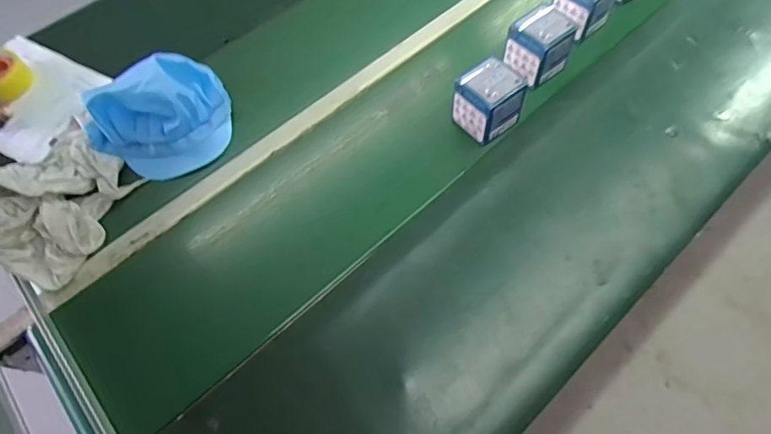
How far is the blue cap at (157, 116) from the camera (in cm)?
85.2
